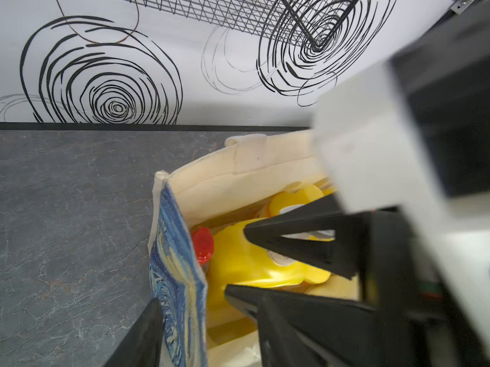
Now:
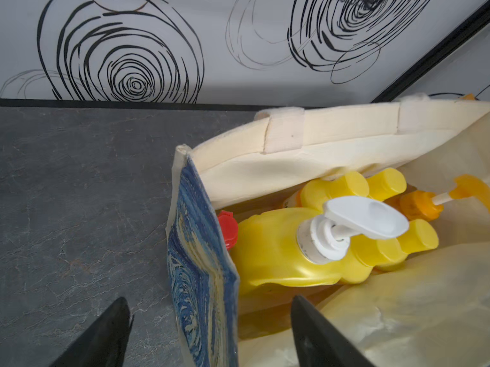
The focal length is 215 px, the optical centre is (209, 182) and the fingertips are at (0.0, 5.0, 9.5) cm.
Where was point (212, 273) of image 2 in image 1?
[187, 284]
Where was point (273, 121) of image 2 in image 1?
[240, 147]
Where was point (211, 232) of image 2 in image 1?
[185, 246]
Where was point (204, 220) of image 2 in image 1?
[179, 236]
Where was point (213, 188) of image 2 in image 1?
[191, 206]
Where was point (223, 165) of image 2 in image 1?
[198, 185]
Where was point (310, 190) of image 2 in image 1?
[277, 202]
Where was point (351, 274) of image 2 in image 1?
[314, 275]
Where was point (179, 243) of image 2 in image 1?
[159, 258]
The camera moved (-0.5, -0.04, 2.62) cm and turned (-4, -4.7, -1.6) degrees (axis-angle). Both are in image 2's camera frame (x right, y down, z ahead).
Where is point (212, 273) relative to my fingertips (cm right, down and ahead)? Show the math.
Same point in image 1: (187, 284)
Lens distortion: small, but non-square pixels can throw off triangulation
Depth by eye ≈ 12.9 cm
Right of the camera ≈ 0.2 cm
Down from the camera ≈ 5.1 cm
Offset = (right, down, depth) − fingertips = (0.2, 5.1, 12.9) − (0.0, 5.0, 9.5) = (0.2, 0.1, 3.4) cm
Would the fingertips close on that exact spot? no
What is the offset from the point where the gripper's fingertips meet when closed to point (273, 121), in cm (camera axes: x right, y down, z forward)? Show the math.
Same point in image 1: (240, 147)
Lens distortion: small
With the camera's turn undone = (240, 147) rotated by (4, 4.7, 1.6) degrees = (260, 132)
Shift in x = 260 − 273 = -13 px
Pixels from centre = 260 − 209 = 51 px
Depth = (focal length × move right − pixels from centre × move ahead) / shift = (215 × (-0.5) − 51 × 2.62) / (-13) = (-107.5 − 133.62) / (-13) = -241.12 / (-13) = 18.5 cm
Right of the camera ≈ 5.5 cm
Down from the camera ≈ -5.0 cm
Offset = (right, down, depth) − fingertips = (5.5, -5.0, 18.5) − (0.0, 5.0, 9.5) = (5.5, -10.0, 9.0) cm
Would the fingertips close on that exact spot? no
